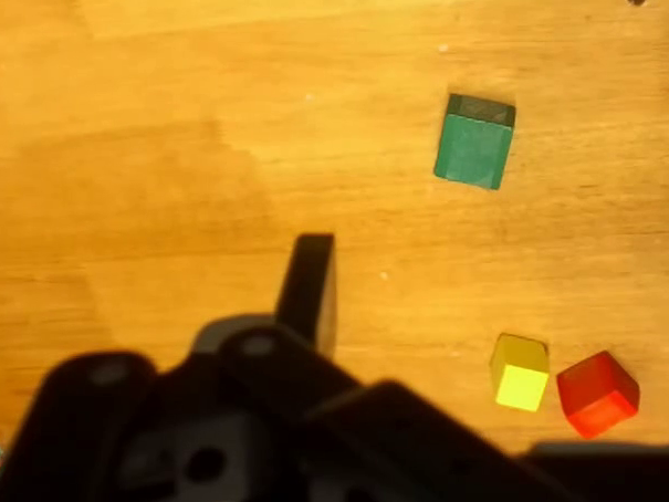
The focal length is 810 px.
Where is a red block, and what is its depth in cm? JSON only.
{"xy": [596, 387], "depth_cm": 51.1}
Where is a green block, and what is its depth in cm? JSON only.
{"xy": [479, 124], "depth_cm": 42.6}
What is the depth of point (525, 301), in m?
0.515
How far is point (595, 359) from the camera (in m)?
0.526
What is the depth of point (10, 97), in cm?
49.6
